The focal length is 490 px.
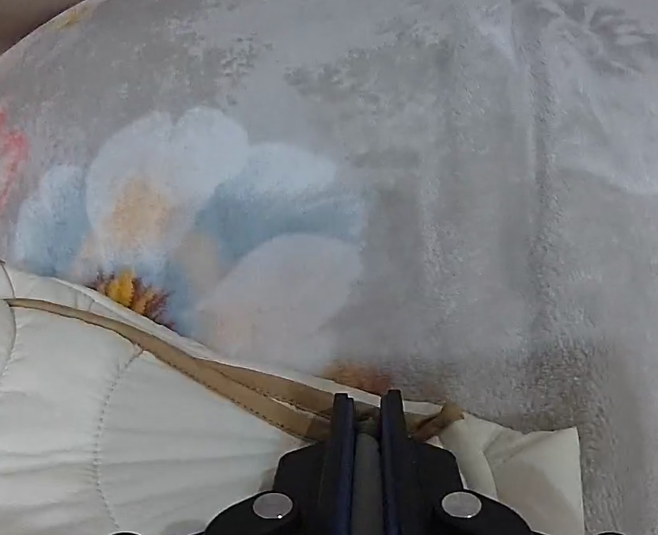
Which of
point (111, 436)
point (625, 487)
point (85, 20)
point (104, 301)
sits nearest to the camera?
point (625, 487)

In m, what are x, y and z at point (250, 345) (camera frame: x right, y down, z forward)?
(-0.024, 0.024, 0.146)

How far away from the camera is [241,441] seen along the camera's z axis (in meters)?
0.122

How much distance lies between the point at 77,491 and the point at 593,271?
168 millimetres

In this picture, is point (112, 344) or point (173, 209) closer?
point (112, 344)

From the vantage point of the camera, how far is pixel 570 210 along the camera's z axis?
0.135 meters

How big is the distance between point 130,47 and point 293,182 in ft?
0.505

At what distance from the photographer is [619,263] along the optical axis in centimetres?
12.2

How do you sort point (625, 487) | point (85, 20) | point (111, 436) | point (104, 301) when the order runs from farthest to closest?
point (85, 20)
point (104, 301)
point (111, 436)
point (625, 487)

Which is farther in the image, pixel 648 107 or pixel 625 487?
pixel 648 107

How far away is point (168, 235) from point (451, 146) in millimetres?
108

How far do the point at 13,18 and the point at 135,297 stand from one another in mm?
355

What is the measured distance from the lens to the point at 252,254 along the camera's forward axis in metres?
0.164

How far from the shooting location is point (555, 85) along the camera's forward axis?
160 mm

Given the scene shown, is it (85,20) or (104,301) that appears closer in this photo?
(104,301)

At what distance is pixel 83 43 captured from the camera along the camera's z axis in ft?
0.864

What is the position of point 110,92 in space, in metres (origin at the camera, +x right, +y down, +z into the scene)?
(-0.115, -0.091, 0.223)

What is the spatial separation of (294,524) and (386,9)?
221 millimetres

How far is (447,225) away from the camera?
5.77 inches

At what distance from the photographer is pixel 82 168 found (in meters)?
0.202

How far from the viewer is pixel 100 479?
124mm

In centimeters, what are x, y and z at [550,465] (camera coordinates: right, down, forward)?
(5.0, 4.5, 9.5)

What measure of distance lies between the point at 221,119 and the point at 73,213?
77mm
